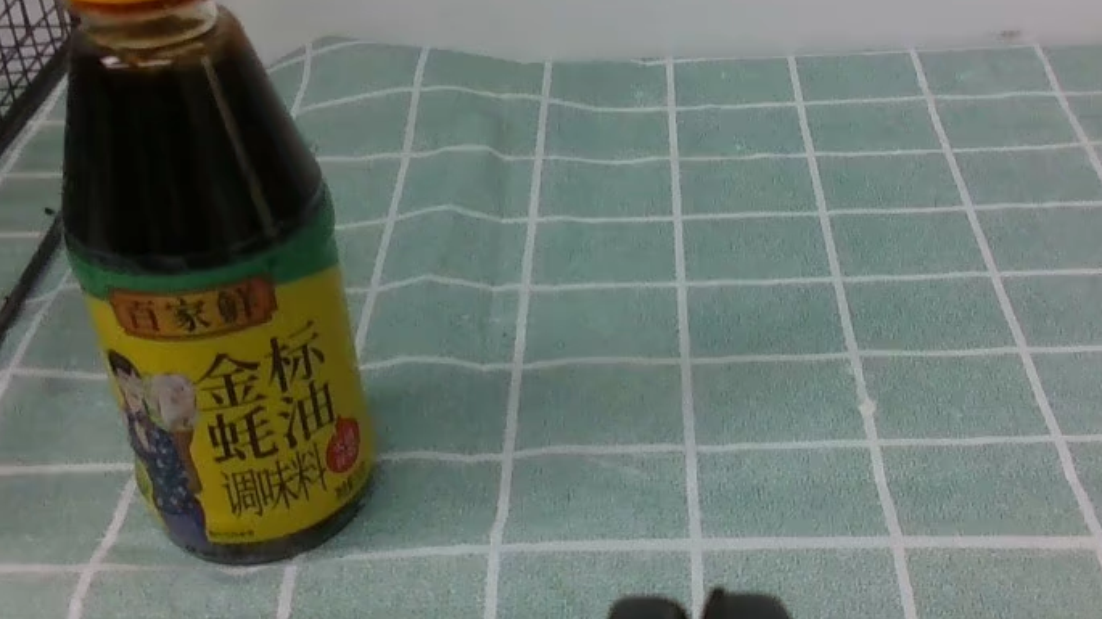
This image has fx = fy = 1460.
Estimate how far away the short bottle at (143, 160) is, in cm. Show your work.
Physical size ≈ 4.8 cm
Edges: (63, 185), (290, 116)
Size in the image = √((290 - 63)² + (185 - 116)²) = 237 px
Depth = focal length × physical size / size in the image = 1460 × 4.8 / 237 = 29.6 cm
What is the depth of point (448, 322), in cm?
44.1
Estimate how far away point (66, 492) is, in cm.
38.3
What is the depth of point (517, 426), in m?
0.400
